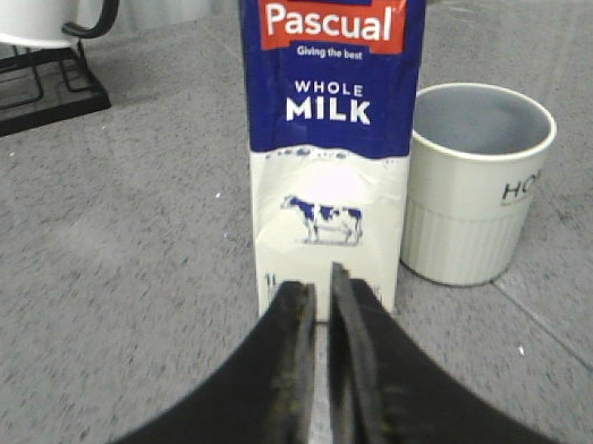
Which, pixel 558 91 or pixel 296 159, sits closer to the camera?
pixel 296 159

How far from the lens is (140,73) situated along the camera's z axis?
1.819 feet

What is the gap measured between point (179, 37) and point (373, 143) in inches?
18.13

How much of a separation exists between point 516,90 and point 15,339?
44.8 centimetres

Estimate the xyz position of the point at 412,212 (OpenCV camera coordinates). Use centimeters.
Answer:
(6.3, -0.5, 30.3)

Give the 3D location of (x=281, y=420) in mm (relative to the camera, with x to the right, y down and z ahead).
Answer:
(-2, 23, 68)

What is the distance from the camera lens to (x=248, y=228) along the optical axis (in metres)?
0.374

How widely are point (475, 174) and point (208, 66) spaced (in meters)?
0.372

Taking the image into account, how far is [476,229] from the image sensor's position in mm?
294

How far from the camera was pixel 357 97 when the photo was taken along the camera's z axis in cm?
21.7

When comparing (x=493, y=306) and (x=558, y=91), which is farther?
(x=558, y=91)

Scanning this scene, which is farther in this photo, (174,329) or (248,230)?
(248,230)

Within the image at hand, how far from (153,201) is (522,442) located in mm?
361

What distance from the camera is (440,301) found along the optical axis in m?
0.318

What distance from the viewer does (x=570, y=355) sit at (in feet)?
0.946

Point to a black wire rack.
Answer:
[26,90]

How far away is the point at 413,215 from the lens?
30.3cm

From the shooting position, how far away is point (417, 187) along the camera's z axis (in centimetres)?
28.8
